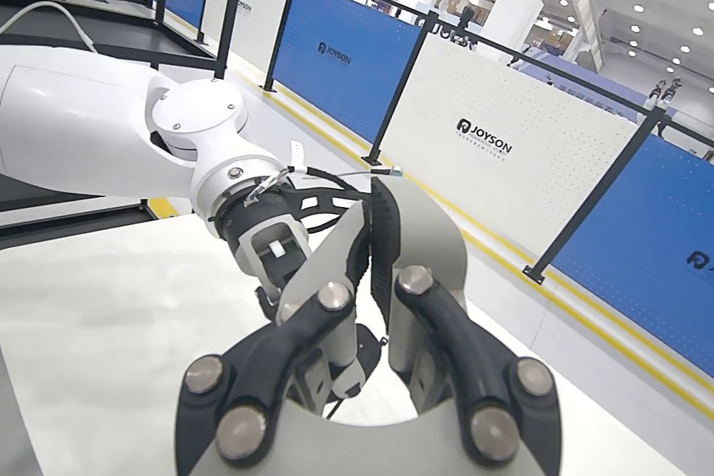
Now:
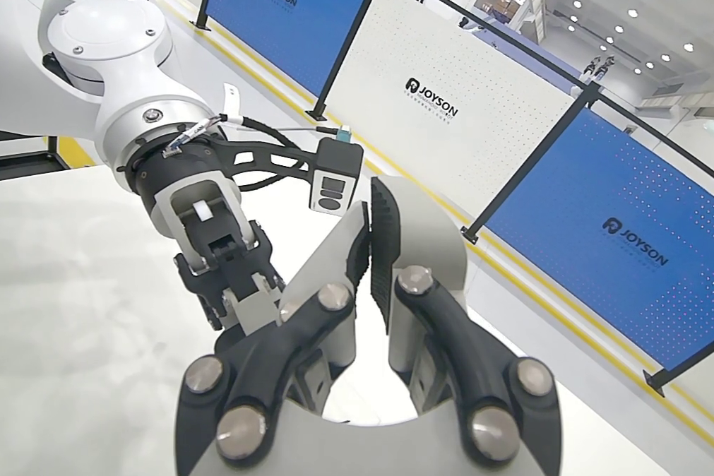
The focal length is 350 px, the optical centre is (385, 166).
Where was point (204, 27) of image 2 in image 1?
[271, 89]
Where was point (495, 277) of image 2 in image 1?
[566, 320]
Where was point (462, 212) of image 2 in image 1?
[526, 251]
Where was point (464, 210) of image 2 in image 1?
[527, 248]
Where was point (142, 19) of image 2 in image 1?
[224, 97]
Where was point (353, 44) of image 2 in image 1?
[404, 92]
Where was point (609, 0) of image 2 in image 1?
[669, 21]
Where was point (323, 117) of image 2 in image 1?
[377, 162]
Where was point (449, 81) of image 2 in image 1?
[501, 119]
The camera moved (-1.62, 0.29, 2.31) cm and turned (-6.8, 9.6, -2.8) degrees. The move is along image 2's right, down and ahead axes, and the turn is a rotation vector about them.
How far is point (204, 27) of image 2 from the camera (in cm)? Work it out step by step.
Same point in image 1: (271, 89)
Lens distortion: small
With the camera's turn undone = (271, 89) rotated by (6.8, -9.6, 2.8) degrees = (201, 29)
Shift in x = 201 - 204 = -3 px, too small to triangulate
Estimated depth: about 172.0 cm
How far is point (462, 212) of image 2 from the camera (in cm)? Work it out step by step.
Same point in image 1: (526, 251)
Lens distortion: small
With the camera's turn undone = (526, 251) rotated by (6.8, -9.6, 2.8) degrees = (456, 210)
Shift in x = 456 - 462 = -6 px, too small to triangulate
Estimated depth: about 141.5 cm
